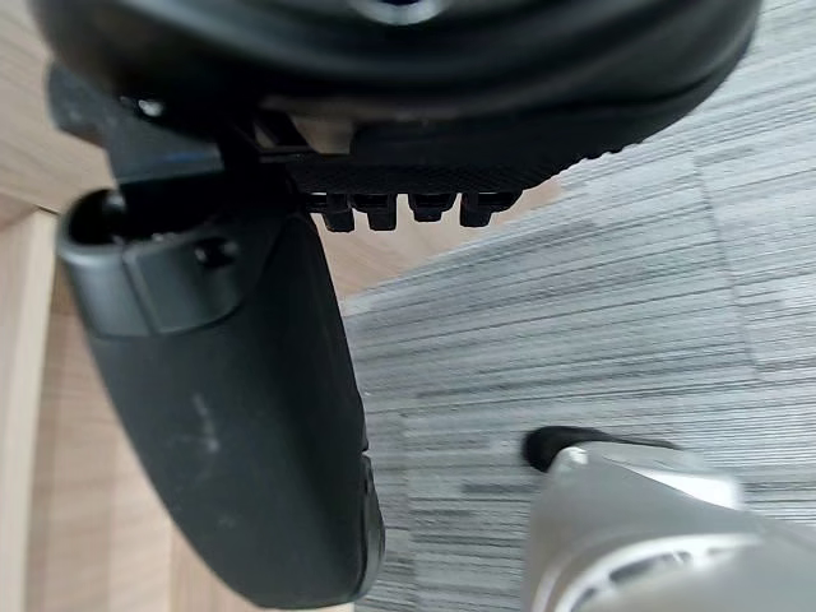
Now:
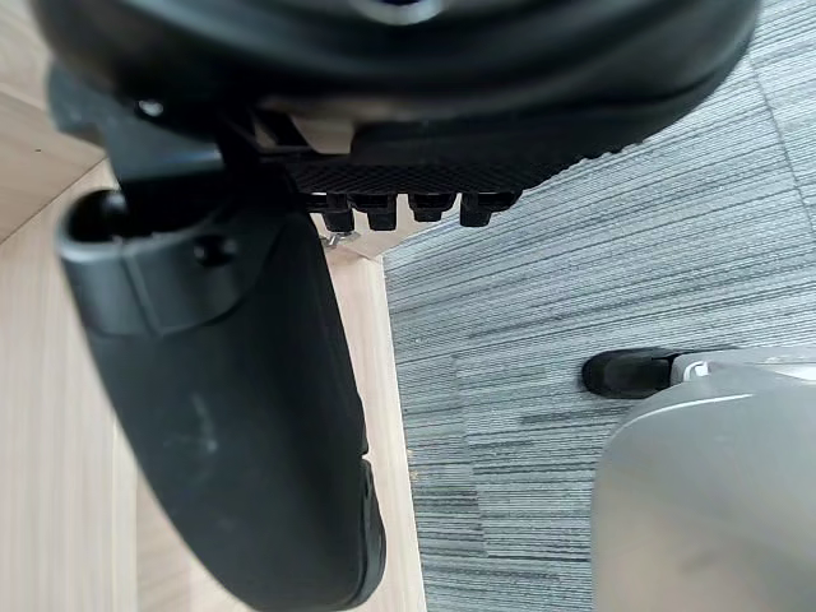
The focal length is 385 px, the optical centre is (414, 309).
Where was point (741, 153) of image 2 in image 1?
[681, 247]
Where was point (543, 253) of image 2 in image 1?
[493, 320]
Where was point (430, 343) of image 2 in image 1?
[379, 398]
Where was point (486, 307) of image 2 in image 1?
[436, 368]
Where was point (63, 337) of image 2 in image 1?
out of view
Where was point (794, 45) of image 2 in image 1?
[737, 148]
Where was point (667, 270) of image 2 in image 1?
[607, 353]
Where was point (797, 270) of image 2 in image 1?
[727, 368]
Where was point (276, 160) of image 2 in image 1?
on the gripper
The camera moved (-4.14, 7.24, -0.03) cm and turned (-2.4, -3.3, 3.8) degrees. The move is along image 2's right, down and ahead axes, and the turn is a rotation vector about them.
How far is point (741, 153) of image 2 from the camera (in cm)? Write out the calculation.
Match in image 1: (681, 247)
Lens distortion: small
Corrected for the turn = (681, 247) rotated by (2.4, 3.3, -3.8) degrees = (712, 208)
Parallax in y = 208 - 153 = 55 px
Pixels from centre = 208 - 309 = -101 px
Depth = (focal length · move down - pixels from centre · move ahead) / parallax = (385 · 7.24 - (-101) · (-0.03)) / 55 = (2787.4 - 3.03) / 55 = 2784.37 / 55 = 50.6 cm
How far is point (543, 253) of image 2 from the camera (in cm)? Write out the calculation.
Match in image 1: (493, 320)
Lens distortion: small
Corrected for the turn = (493, 320) rotated by (2.4, 3.3, -3.8) degrees = (516, 298)
Parallax in y = 298 - 253 = 45 px
Pixels from centre = 298 - 309 = -11 px
Depth = (focal length · move down - pixels from centre · move ahead) / parallax = (385 · 7.24 - (-11) · (-0.03)) / 45 = (2787.4 - 0.33) / 45 = 2787.07 / 45 = 61.9 cm
